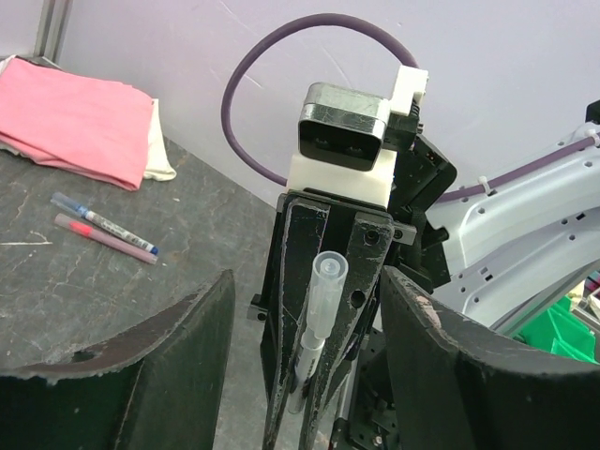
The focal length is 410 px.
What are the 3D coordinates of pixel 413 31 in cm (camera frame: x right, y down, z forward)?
(17.6, -29.8, 61.7)

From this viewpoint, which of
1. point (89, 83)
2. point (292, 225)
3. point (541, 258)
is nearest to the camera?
point (292, 225)

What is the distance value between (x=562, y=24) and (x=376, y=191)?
54.5 cm

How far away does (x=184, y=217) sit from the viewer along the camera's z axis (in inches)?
23.26

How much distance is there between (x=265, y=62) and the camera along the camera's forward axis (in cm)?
68.9

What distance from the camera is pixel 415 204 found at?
1.023 ft

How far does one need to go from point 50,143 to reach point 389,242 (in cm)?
49.1

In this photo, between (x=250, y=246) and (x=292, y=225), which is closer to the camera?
(x=292, y=225)

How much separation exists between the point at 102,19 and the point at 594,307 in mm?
1480

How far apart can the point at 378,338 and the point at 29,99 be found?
58.1cm

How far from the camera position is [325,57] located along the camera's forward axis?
0.663 metres

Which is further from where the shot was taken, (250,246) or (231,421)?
(250,246)

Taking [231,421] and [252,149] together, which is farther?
[252,149]

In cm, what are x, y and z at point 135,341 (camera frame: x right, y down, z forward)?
(-3.4, 2.4, 8.4)

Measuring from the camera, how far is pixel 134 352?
0.076 metres

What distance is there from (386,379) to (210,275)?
0.256 meters

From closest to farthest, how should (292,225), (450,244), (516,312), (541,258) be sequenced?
(292,225)
(450,244)
(541,258)
(516,312)

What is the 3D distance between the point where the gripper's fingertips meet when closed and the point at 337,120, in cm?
8.2

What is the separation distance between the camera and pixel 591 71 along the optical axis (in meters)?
0.581

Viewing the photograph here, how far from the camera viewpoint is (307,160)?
22.6 cm

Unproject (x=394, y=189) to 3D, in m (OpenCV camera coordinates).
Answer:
(0.068, -0.025, 0.292)

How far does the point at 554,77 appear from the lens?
0.596 metres

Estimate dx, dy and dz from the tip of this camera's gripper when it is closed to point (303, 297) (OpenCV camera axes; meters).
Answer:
(-0.001, 0.018, 0.060)

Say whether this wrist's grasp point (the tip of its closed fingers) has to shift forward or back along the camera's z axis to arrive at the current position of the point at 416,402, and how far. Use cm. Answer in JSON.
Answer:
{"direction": "back", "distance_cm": 5.3}

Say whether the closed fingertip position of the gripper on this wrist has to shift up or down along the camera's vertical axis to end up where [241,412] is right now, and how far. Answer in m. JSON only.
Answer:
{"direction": "down", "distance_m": 0.168}

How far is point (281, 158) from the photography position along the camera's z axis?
2.464 ft

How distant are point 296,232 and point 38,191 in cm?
41.7
